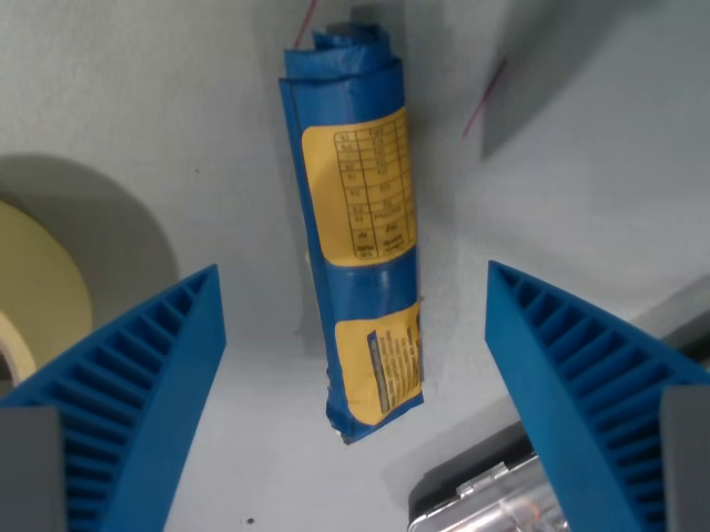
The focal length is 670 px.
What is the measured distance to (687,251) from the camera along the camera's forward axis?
255 millimetres

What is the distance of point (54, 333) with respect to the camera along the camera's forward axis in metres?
0.236

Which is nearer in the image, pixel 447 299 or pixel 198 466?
pixel 447 299

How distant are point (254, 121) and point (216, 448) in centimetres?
15.0

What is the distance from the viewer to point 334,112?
20.2cm

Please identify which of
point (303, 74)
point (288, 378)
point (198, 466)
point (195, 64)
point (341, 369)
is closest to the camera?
point (303, 74)

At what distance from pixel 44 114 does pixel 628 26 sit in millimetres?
197

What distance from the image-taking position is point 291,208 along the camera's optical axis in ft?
0.812

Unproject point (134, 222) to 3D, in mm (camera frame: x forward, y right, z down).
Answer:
(250, -83, -19)

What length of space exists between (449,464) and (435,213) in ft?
0.404

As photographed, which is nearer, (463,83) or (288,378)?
(463,83)

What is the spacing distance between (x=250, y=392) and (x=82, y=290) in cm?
7.9

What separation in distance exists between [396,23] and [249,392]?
0.160m

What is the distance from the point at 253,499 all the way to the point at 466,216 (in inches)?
6.61

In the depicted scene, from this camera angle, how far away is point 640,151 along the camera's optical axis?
23.8 cm

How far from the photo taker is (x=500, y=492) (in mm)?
292

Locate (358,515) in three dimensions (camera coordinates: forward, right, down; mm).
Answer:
(319, 0, 115)

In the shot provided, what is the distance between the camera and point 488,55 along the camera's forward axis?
223 mm

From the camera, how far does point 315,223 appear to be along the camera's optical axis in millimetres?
224

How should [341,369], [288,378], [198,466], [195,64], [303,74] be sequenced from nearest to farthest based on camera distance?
[303,74] < [195,64] < [341,369] < [288,378] < [198,466]

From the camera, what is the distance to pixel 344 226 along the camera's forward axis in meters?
0.219

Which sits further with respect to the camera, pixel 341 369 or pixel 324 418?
pixel 324 418

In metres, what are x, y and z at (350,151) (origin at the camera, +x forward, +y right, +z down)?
(0.207, -0.003, -0.038)
